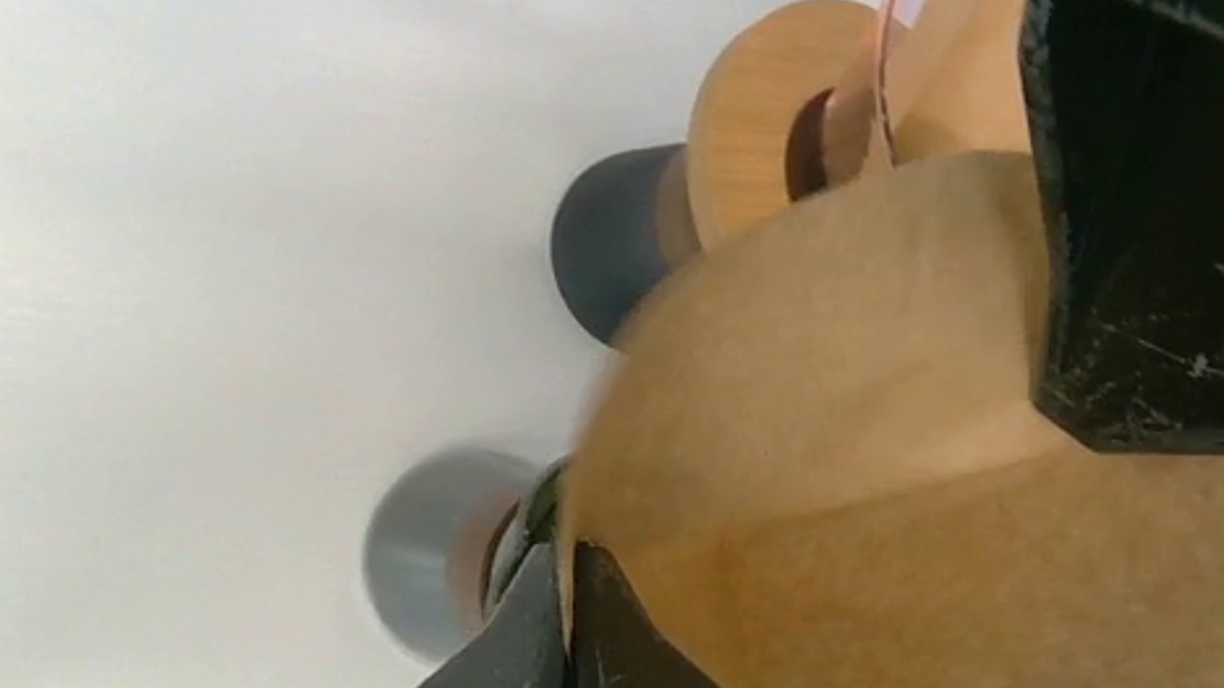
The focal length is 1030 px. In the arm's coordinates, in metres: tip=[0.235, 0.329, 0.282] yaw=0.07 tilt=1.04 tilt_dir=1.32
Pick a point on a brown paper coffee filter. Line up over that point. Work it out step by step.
Brown paper coffee filter: at (825, 482)
Where the gripper would land: (242, 540)
Gap right in the picture ≈ 0.038 m
Gap up in the picture ≈ 0.011 m
Picture right, in the arm's axes = (cos(yaw), sin(yaw)) = (cos(0.07), sin(0.07)) = (0.998, 0.070)
Picture up, in the arm's axes = (-sin(yaw), cos(yaw)) = (-0.070, 0.998)
Move = gap right · picture right + gap up · picture up = 0.038 · (0.998, 0.070) + 0.011 · (-0.070, 0.998) = (0.037, 0.014) m
Goal = tip + move = (0.235, 0.329) + (0.037, 0.014) = (0.272, 0.343) m
Distance to move = √(0.037² + 0.014²) = 0.040 m
Already lined up (within 0.02 m)? 0.040 ≥ 0.02, so no
